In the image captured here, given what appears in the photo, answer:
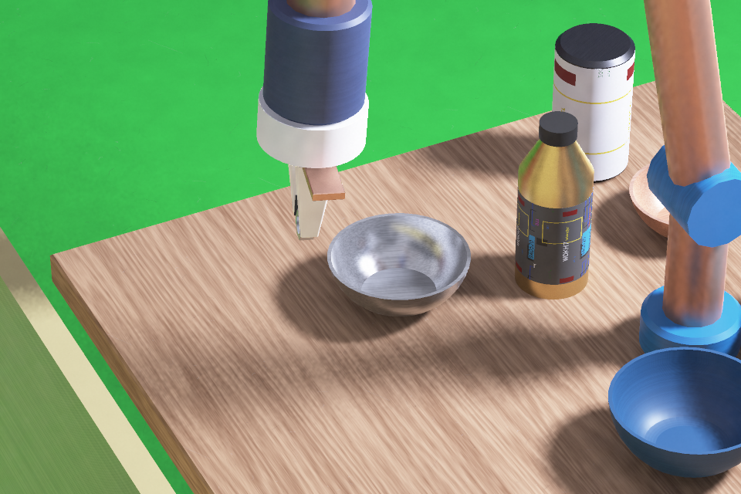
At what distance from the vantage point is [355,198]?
2.371m

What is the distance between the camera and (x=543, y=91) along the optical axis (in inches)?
160.80

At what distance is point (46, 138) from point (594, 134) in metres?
1.760

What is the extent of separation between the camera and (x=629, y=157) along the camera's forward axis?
2.417 metres

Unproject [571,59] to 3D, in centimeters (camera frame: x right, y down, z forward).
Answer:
(16.4, -15.3, 232.1)

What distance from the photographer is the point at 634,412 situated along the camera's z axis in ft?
6.965

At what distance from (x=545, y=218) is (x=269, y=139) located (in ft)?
1.191

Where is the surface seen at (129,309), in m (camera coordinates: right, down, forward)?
(-0.191, 0.050, 2.251)

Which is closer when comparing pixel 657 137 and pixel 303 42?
pixel 303 42

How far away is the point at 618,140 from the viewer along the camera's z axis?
93.19 inches

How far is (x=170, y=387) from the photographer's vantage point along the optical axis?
2.175 meters

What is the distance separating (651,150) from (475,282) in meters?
0.242

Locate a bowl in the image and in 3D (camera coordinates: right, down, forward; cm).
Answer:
(398, 262), at (2.3, 1.3, 228.9)

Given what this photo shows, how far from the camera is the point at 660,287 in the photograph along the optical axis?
2216 mm

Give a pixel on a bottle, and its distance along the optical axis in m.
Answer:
[554, 211], 2.209 m

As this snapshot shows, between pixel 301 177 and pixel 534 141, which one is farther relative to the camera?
pixel 534 141

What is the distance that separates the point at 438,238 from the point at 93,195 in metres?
1.661

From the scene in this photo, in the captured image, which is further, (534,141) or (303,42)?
(534,141)

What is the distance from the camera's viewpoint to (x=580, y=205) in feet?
7.262
